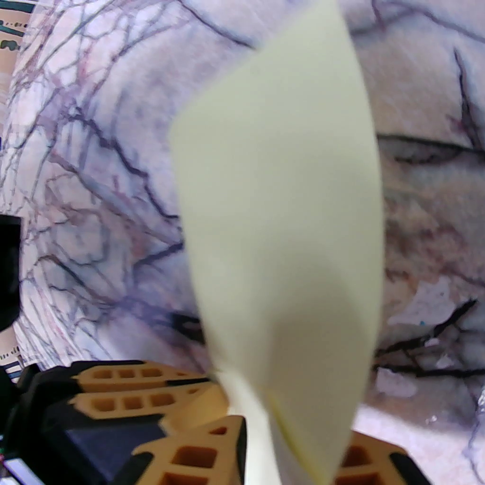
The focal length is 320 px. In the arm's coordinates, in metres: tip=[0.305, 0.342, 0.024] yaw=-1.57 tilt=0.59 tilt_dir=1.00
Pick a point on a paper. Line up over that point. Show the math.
Paper: at (276, 159)
Spot straight below the gripper: (309, 372)
Offset right in the picture: about -0.015 m
Offset up in the picture: about 0.074 m
Picture right, in the arm's axes = (cos(yaw), sin(yaw)) = (cos(-1.57), sin(-1.57)) = (0.001, -1.000)
Picture up, in the arm's axes = (-sin(yaw), cos(yaw)) = (1.000, 0.001)
Move = offset right * picture right + offset up * picture up = -0.015 * (0.001, -1.000) + 0.074 * (1.000, 0.001) = (0.074, 0.015) m
New position = tip + move = (0.305, 0.342) + (0.074, 0.015) = (0.379, 0.357) m
Length of the move = sqrt(0.074^2 + 0.015^2) = 0.076 m
Already lined up (within 0.02 m)? 0.076 >= 0.02, so no
